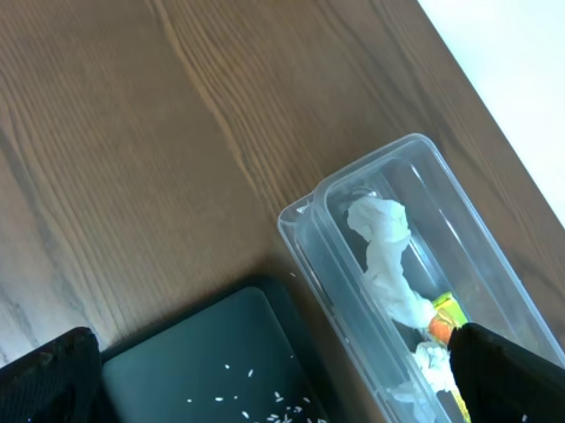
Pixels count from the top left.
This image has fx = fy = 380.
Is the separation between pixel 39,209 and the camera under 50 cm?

yes

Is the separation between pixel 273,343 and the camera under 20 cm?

no

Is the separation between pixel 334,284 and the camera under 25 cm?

no

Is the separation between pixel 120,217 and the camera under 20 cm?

no

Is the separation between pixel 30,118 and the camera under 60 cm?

yes

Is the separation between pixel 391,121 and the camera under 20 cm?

no

